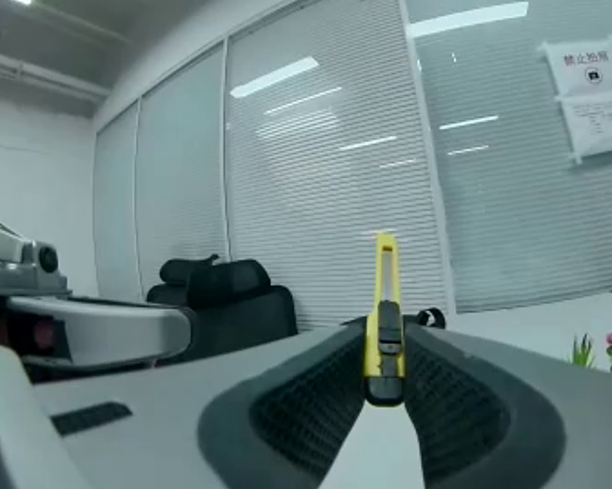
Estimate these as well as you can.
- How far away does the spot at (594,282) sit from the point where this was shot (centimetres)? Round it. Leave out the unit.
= 61
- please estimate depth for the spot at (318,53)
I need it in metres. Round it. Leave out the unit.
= 1.11
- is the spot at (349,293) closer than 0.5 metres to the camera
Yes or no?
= no
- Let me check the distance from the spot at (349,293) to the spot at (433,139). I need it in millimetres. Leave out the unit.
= 702
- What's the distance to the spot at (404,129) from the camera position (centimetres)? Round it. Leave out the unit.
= 93
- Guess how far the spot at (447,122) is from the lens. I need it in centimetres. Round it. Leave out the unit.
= 85
